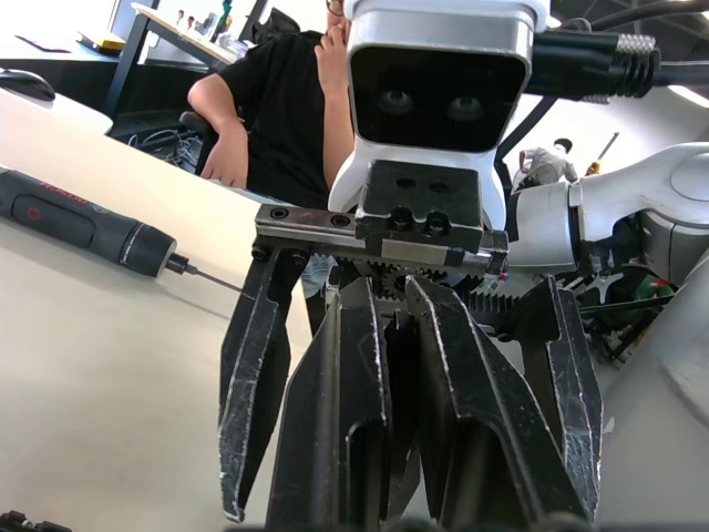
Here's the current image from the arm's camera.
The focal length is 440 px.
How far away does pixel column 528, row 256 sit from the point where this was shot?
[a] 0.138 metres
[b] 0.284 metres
b
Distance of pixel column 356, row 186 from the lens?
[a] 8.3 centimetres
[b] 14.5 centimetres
b
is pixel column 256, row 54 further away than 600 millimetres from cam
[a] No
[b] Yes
b
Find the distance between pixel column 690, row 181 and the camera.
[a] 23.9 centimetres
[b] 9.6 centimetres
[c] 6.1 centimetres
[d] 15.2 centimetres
a
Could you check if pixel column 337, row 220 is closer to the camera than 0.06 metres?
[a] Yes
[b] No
b
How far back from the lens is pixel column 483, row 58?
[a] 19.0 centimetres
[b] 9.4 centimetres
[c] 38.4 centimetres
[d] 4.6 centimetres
b
